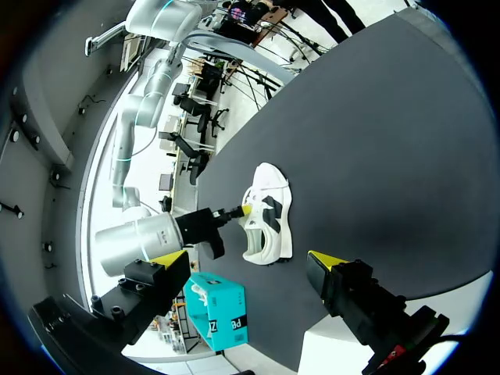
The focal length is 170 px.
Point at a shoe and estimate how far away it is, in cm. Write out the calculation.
Position in the image: (268, 195)
Endpoints: (265, 162), (265, 264)
Span in pixels = 264 - 162 = 102 px
Actual span ≈ 28.0 cm
Distance from the camera = focal length × actual span / span in pixels = 170 × 28.0 / 102 = 46.7 cm
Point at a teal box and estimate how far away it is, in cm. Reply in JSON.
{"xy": [219, 320], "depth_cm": 46.3}
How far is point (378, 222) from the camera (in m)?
0.237
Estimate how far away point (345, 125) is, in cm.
31.4
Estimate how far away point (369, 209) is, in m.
0.257
